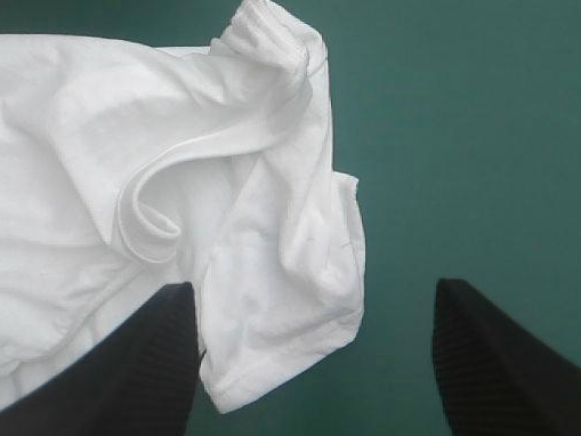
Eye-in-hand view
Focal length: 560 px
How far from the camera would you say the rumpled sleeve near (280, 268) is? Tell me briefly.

Close to 328 mm.

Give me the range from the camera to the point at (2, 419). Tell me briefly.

Close to 76 mm.

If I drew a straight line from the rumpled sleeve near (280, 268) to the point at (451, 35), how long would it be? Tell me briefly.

Just about 180 mm.

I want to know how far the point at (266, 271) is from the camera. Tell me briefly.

About 330 mm.

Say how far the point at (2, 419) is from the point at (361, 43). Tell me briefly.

That's roughly 315 mm.

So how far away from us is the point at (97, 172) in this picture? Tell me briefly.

Depth: 324 mm.

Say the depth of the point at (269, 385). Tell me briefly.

The camera is 333 mm from the point at (269, 385).

